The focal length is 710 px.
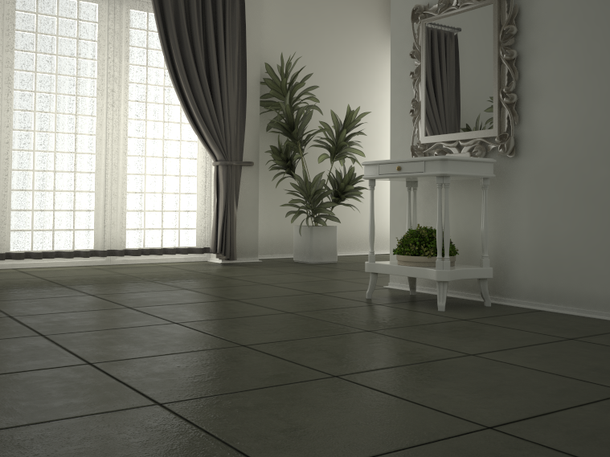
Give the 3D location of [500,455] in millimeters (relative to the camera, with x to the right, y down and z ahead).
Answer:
(417, 484, 1550)

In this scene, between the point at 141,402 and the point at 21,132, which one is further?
the point at 21,132

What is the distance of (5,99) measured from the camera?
18.2ft

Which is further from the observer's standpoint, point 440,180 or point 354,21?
point 354,21

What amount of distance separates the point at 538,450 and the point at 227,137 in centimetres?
519

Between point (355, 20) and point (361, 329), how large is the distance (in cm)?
564

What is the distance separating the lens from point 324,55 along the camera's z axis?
7.75m

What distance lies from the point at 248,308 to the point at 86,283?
168 centimetres

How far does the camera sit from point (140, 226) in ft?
20.3

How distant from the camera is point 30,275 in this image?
5.43 m

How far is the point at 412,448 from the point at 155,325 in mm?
1820

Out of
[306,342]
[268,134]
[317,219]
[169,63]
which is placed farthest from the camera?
[268,134]

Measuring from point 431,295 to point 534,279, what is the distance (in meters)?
0.73

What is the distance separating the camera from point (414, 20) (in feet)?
14.7

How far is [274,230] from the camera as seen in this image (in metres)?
7.45

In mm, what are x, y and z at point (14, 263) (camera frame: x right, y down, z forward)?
(-2423, 293, 5949)

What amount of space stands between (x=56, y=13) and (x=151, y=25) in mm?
831

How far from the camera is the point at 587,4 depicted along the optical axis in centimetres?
352

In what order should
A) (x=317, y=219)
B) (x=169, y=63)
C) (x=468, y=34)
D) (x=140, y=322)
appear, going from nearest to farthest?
(x=140, y=322) < (x=468, y=34) < (x=169, y=63) < (x=317, y=219)

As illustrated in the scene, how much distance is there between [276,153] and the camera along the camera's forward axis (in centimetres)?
696

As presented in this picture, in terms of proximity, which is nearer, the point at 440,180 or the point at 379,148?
the point at 440,180

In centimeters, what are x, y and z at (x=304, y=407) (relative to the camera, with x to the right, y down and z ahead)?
(0, 47, 190)

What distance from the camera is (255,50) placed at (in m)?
6.91
